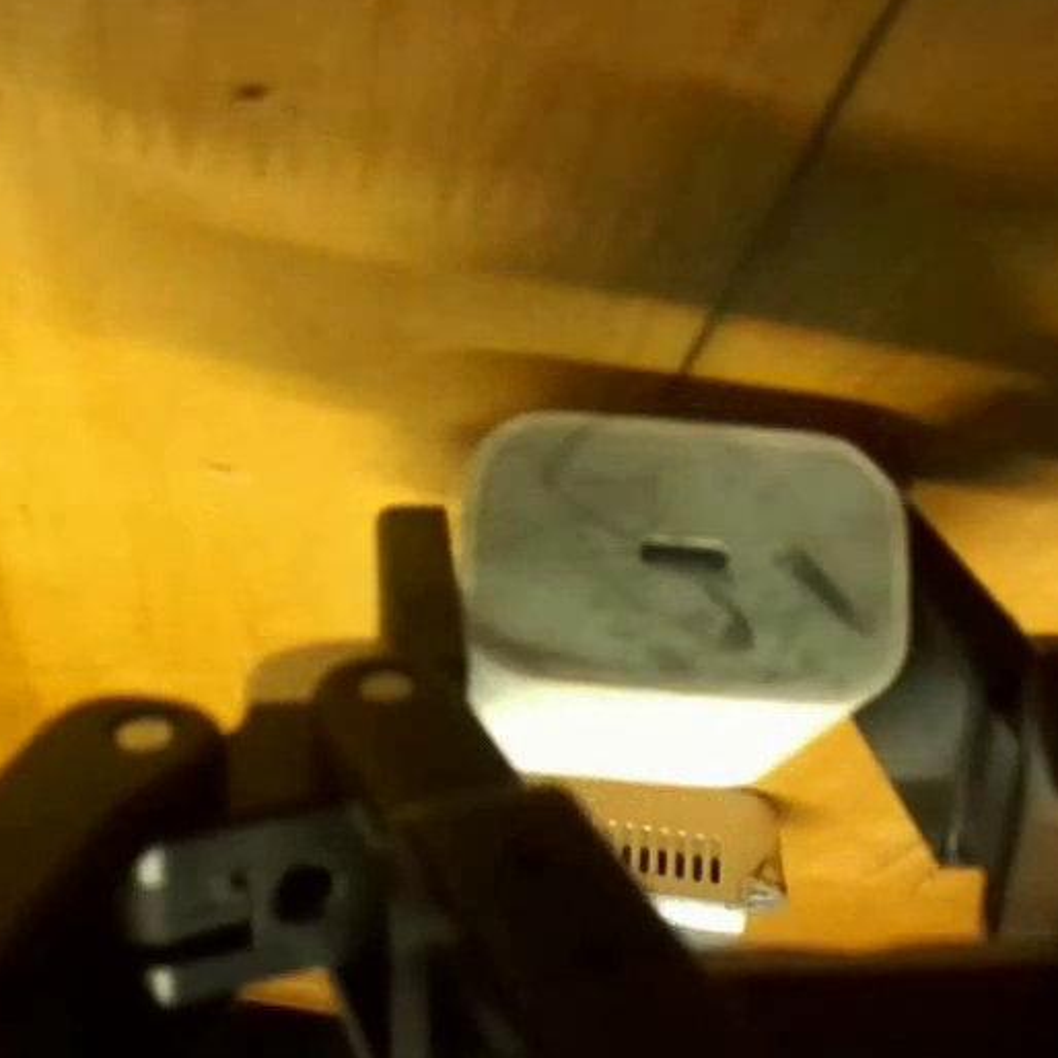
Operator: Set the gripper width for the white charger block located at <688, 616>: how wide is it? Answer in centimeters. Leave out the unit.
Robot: 4.2
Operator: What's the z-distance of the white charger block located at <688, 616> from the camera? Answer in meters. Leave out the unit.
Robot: 0.143
